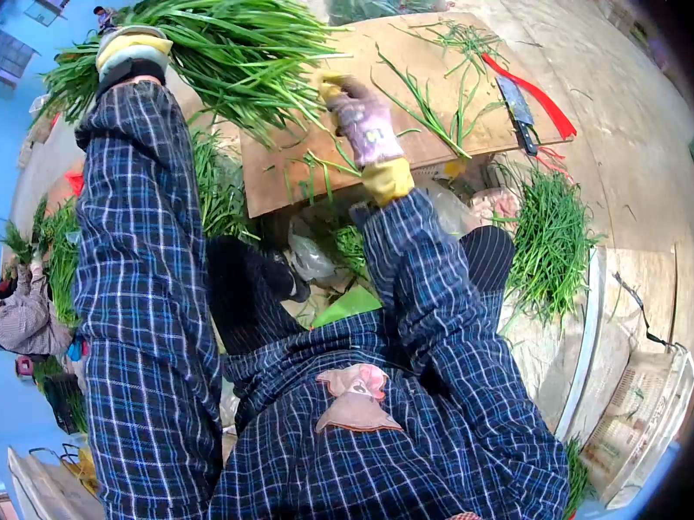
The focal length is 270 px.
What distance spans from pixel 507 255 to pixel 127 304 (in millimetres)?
512

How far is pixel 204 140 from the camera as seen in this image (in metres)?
0.658

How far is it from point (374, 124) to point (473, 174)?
746 millimetres

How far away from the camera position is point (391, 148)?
288 mm

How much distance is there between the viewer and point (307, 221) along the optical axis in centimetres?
86.0

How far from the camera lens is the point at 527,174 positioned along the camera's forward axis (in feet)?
2.759

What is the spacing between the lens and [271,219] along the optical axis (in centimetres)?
97.4

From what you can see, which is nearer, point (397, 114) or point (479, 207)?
point (397, 114)

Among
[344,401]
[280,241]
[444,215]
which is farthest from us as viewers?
[280,241]

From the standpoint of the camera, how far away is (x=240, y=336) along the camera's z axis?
462mm

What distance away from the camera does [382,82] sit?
0.566 meters

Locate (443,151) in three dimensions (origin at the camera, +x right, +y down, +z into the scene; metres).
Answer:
(0.217, -0.235, 0.523)

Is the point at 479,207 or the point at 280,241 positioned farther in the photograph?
the point at 280,241

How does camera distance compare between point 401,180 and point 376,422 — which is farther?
point 401,180

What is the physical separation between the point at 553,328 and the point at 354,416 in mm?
996

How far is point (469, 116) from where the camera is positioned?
52.2cm

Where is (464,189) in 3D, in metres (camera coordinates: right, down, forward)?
(0.430, -0.254, 0.875)

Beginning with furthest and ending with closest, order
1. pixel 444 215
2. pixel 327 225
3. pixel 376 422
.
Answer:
1. pixel 327 225
2. pixel 444 215
3. pixel 376 422

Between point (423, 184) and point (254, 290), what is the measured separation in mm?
552

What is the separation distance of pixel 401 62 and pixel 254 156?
47.7 centimetres

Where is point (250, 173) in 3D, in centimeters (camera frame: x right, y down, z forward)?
(-23.2, -21.5, 59.6)

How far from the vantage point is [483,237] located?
42.8cm

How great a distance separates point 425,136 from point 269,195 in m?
0.383
